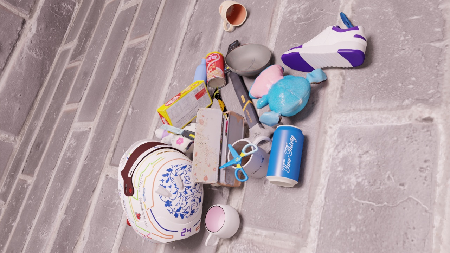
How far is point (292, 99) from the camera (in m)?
0.845
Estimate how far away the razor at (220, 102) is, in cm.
109.6
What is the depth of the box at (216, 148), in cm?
91.2
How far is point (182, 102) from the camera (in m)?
1.058
